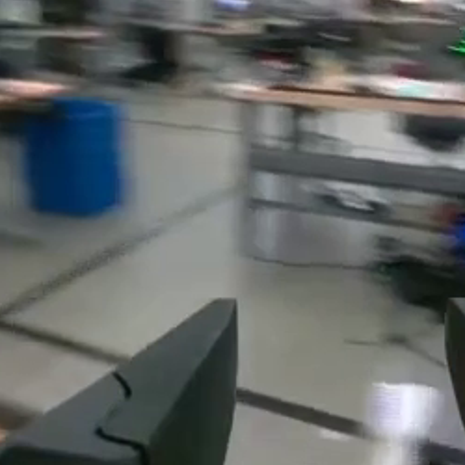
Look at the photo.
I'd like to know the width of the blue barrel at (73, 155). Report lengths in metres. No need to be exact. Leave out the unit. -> 0.53
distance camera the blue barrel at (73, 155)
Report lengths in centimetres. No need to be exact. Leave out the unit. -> 323
